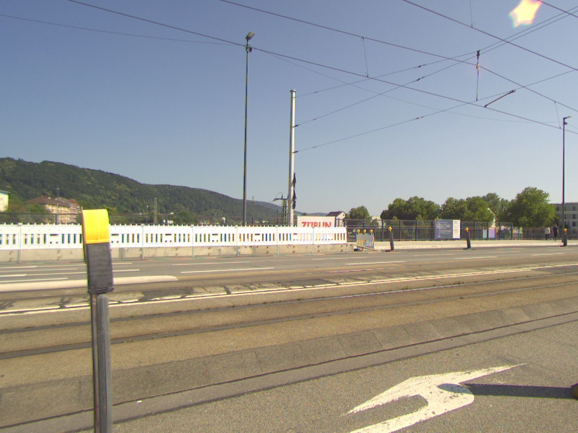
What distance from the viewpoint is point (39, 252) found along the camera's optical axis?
16.2m

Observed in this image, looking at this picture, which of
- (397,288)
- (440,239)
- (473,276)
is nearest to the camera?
(397,288)

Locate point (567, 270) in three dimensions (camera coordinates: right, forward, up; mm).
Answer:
(7453, 10278, -1381)

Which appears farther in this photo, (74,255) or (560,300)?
(74,255)

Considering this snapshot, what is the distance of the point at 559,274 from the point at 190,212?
869 inches

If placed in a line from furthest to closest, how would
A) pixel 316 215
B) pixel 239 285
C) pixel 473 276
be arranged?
pixel 316 215 > pixel 473 276 > pixel 239 285

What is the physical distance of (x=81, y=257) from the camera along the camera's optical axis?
16.8 metres

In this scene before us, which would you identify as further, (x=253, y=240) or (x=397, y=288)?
(x=253, y=240)

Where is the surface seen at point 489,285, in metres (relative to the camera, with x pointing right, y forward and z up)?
(4.01, 7.80, -1.33)

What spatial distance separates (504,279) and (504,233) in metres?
38.6

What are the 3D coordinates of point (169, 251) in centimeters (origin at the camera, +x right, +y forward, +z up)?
(-535, 1845, -152)

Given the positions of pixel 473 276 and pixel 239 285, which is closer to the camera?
pixel 239 285

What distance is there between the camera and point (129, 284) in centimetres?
819

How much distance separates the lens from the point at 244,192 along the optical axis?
2422 cm

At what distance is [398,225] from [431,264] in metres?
24.2

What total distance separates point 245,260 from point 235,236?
4.80 metres

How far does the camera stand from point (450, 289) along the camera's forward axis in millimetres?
7506

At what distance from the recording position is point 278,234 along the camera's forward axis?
21.1 metres

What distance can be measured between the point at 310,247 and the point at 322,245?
785 mm

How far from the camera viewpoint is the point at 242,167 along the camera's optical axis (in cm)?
2426

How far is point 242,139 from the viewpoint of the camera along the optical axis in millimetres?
24193

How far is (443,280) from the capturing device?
8.53 meters

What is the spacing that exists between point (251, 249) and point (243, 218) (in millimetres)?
4200
